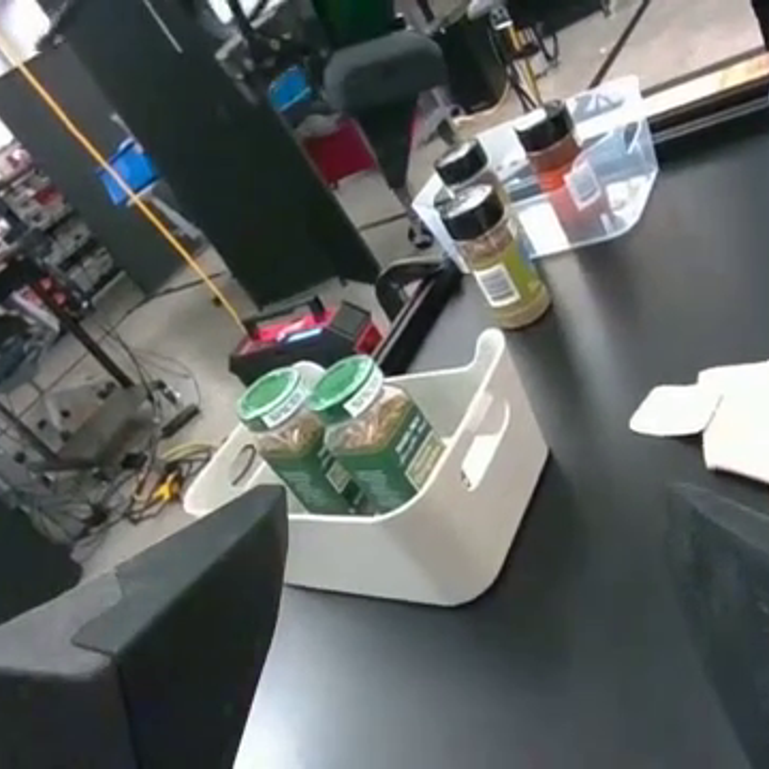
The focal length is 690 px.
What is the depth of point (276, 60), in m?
0.412
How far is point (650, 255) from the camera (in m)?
0.521
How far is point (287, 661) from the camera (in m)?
0.396
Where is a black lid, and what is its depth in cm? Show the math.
Position in the image: (543, 127)
Edge pixels: (519, 141), (567, 114)
Apparent size = sqrt((567 - 519)**2 + (141 - 114)**2) = 55 px
Real size ~ 4.2 cm
Depth = focal length * real size / apparent size = 690 * 4.2 / 55 = 52.7 cm
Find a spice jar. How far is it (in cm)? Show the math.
Position in the image: (381, 438)
Edge pixels: (336, 460), (411, 400)
Apparent size = sqrt((411 - 336)**2 + (460 - 400)**2) = 96 px
Real size ~ 5.3 cm
Depth = focal length * real size / apparent size = 690 * 5.3 / 96 = 38.1 cm
